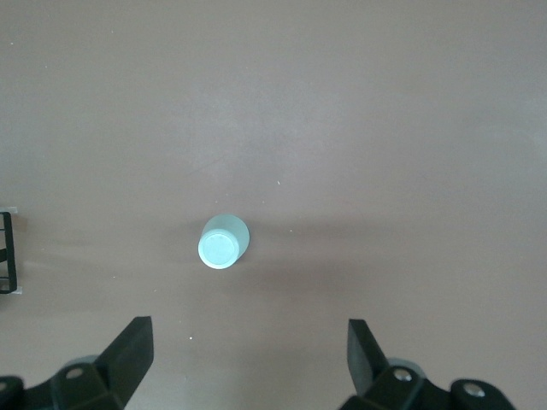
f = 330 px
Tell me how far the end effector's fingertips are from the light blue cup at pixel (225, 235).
Around 293 millimeters to the light blue cup at pixel (225, 235).
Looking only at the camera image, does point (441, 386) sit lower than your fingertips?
Yes.
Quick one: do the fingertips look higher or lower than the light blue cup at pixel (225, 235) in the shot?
In the shot, the fingertips appear lower than the light blue cup at pixel (225, 235).
